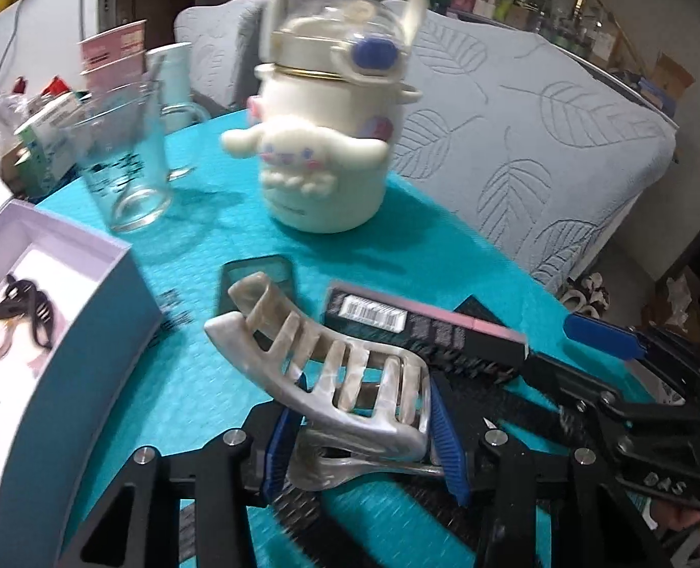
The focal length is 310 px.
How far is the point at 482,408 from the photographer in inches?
6.22

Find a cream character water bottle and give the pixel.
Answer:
[328, 155]

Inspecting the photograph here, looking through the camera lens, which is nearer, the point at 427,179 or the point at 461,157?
the point at 461,157

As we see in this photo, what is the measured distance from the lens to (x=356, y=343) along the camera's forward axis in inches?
4.22

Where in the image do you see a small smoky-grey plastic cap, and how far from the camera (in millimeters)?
[280,266], 167 millimeters

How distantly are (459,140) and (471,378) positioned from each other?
299mm

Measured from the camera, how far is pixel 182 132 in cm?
31.8

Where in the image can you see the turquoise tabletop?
(415,236)

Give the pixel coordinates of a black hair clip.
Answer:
(27, 303)

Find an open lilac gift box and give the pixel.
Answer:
(57,338)

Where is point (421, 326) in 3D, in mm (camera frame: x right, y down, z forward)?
(37, 22, 160)

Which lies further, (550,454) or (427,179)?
(427,179)

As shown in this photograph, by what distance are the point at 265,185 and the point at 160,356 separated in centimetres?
11.8

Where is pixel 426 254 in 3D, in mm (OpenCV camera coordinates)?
(57, -22, 231)

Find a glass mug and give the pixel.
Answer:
(129,165)

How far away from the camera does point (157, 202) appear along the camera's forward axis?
0.216 metres

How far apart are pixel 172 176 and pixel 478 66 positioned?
0.378m

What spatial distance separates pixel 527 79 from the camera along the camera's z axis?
277 millimetres

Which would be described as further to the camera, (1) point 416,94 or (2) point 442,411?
(1) point 416,94

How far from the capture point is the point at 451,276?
0.220m

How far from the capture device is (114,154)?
15.7 cm

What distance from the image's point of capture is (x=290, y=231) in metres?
0.231

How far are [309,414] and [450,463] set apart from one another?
0.139ft
